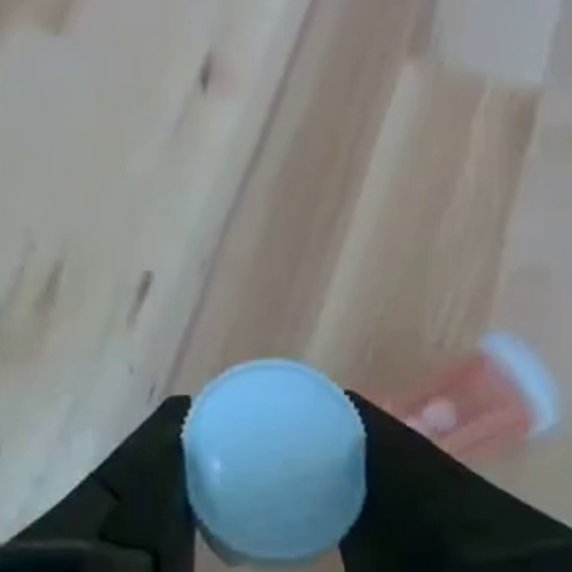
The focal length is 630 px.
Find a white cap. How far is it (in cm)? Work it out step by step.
Pixel: (273, 436)
Edges: (274, 360), (274, 563)
Span in the image = 563 - 360 = 203 px
Real span ≈ 2.8 cm
Depth = focal length × real span / span in the image = 630 × 2.8 / 203 = 8.7 cm
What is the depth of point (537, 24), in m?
0.207
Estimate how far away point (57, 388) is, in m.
0.175
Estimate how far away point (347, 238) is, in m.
0.186
